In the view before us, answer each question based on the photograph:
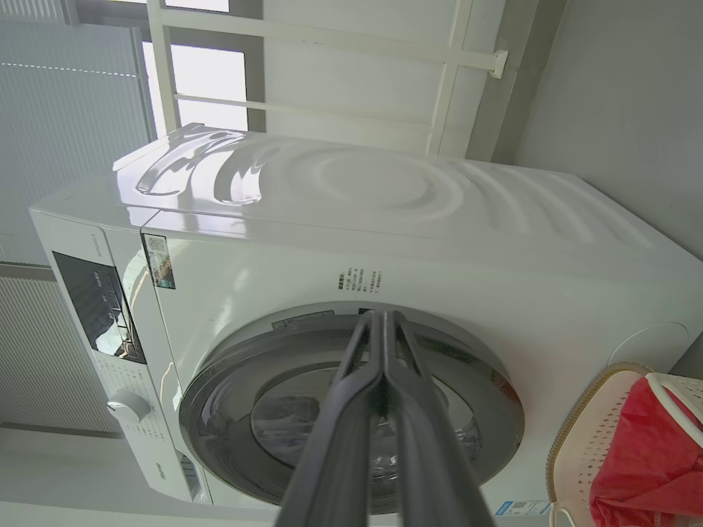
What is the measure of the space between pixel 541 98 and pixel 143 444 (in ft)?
3.93

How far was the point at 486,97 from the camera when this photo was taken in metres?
1.06

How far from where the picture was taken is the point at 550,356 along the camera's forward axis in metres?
0.45

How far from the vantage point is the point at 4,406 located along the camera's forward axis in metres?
2.25

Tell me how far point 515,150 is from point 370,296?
85.8cm

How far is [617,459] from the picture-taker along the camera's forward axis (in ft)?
1.35

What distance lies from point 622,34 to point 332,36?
27.21 inches

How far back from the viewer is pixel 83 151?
1.46 metres

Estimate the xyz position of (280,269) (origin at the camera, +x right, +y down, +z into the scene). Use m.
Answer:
(-0.078, 0.007, 0.395)

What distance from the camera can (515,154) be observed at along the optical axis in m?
1.04

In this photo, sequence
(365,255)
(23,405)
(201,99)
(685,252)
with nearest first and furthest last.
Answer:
(365,255) < (685,252) < (201,99) < (23,405)

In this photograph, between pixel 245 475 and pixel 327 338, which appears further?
pixel 245 475

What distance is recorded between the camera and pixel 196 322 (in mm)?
444

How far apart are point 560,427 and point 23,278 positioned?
227.9 centimetres

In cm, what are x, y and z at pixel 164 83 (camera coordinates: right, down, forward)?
(-53.8, -51.7, 102.9)

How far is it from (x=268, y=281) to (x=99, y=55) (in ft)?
4.73

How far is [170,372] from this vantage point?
1.649 feet

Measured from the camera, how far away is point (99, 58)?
1.30 meters

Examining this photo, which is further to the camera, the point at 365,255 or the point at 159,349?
the point at 159,349

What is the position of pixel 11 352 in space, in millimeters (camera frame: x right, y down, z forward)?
(-1918, 501, 2017)

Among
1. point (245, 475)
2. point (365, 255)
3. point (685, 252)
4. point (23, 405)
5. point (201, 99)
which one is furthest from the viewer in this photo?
point (23, 405)

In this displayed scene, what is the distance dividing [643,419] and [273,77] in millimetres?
1185

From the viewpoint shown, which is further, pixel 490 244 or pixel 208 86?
pixel 208 86
